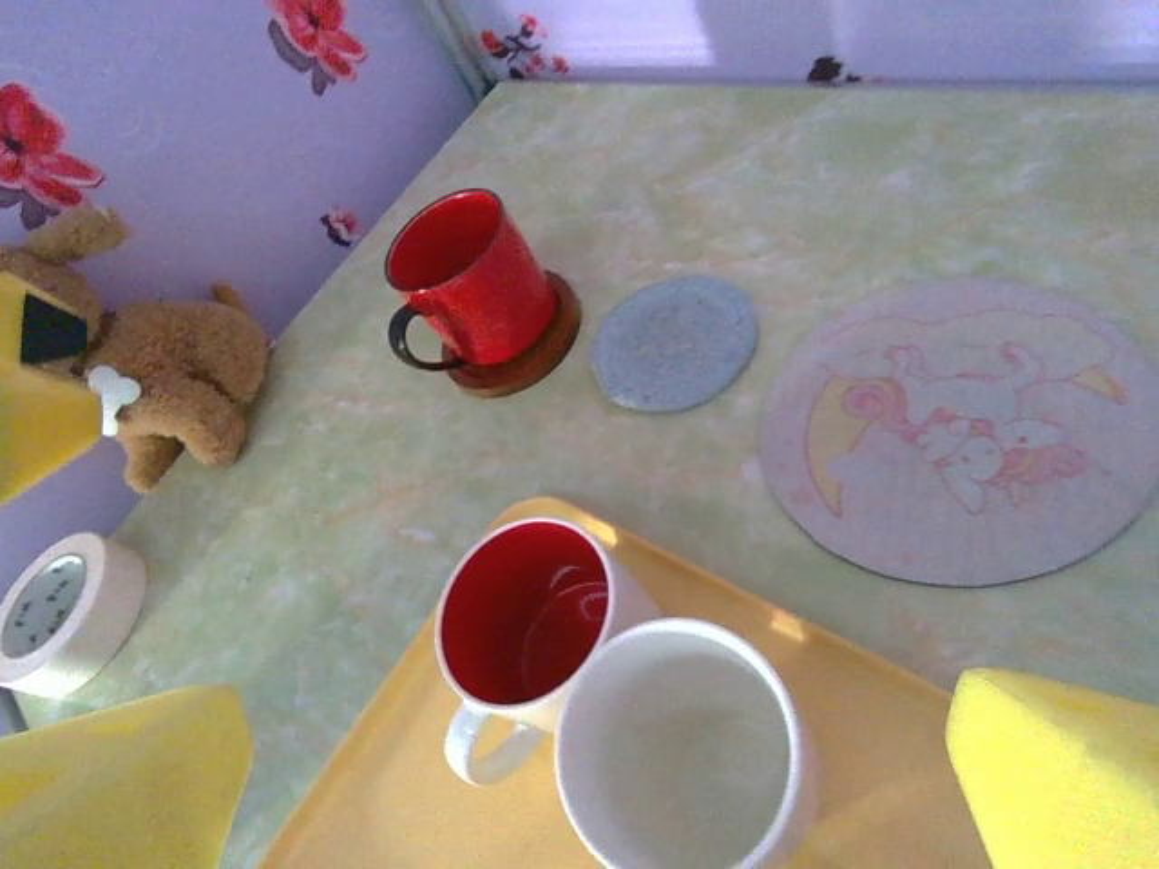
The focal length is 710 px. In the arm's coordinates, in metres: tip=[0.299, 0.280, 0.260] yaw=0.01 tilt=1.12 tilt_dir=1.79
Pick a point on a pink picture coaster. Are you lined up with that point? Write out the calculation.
Pink picture coaster: at (960, 435)
Where the gripper would land if lowered straight down: (797, 841)
Offset right in the picture ≈ 0.095 m
Offset up in the picture ≈ 0.178 m
Picture right, in the arm's axes = (cos(yaw), sin(yaw)) = (cos(0.01), sin(0.01)) = (1.000, 0.010)
Picture up, in the arm's axes = (-sin(yaw), cos(yaw)) = (-0.010, 1.000)
Move = offset right × picture right + offset up × picture up = 0.095 × (1.000, 0.010) + 0.178 × (-0.010, 1.000) = (0.093, 0.179) m
New position = tip + move = (0.299, 0.280) + (0.093, 0.179) = (0.392, 0.459) m
Distance to move = √(0.093² + 0.179²) = 0.202 m
Lined up (within 0.02 m)? 0.202 ≥ 0.02, so no
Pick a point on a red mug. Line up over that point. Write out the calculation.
Red mug: at (464, 303)
Where the gripper would land if lowered straight down: (797, 841)
Offset right in the picture ≈ -0.150 m
Offset up in the picture ≈ 0.304 m
Picture right, in the arm's axes = (cos(yaw), sin(yaw)) = (cos(0.01), sin(0.01)) = (1.000, 0.010)
Picture up, in the arm's axes = (-sin(yaw), cos(yaw)) = (-0.010, 1.000)
Move = offset right × picture right + offset up × picture up = -0.150 × (1.000, 0.010) + 0.304 × (-0.010, 1.000) = (-0.153, 0.302) m
New position = tip + move = (0.299, 0.280) + (-0.153, 0.302) = (0.146, 0.582) m
Distance to move = √((-0.153)² + 0.302²) = 0.339 m
Lined up before the move (within 0.02 m)? 0.339 ≥ 0.02, so no
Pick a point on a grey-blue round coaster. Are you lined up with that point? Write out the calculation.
Grey-blue round coaster: at (674, 344)
Where the gripper would land if lowered straight down: (797, 841)
Offset right in the picture ≈ -0.039 m
Offset up in the picture ≈ 0.285 m
Picture right, in the arm's axes = (cos(yaw), sin(yaw)) = (cos(0.01), sin(0.01)) = (1.000, 0.010)
Picture up, in the arm's axes = (-sin(yaw), cos(yaw)) = (-0.010, 1.000)
Move = offset right × picture right + offset up × picture up = -0.039 × (1.000, 0.010) + 0.285 × (-0.010, 1.000) = (-0.042, 0.285) m
New position = tip + move = (0.299, 0.280) + (-0.042, 0.285) = (0.257, 0.565) m
Distance to move = √((-0.042)² + 0.285²) = 0.288 m
Lined up (within 0.02 m)? 0.288 ≥ 0.02, so no
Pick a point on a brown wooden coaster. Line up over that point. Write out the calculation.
Brown wooden coaster: at (489, 381)
Where the gripper would land if lowered straight down: (797, 841)
Offset right in the picture ≈ -0.168 m
Offset up in the picture ≈ 0.297 m
Picture right, in the arm's axes = (cos(yaw), sin(yaw)) = (cos(0.01), sin(0.01)) = (1.000, 0.010)
Picture up, in the arm's axes = (-sin(yaw), cos(yaw)) = (-0.010, 1.000)
Move = offset right × picture right + offset up × picture up = -0.168 × (1.000, 0.010) + 0.297 × (-0.010, 1.000) = (-0.171, 0.295) m
New position = tip + move = (0.299, 0.280) + (-0.171, 0.295) = (0.128, 0.575) m
Distance to move = √((-0.171)² + 0.295²) = 0.341 m
Lined up before the move (within 0.02 m)? 0.341 ≥ 0.02, so no
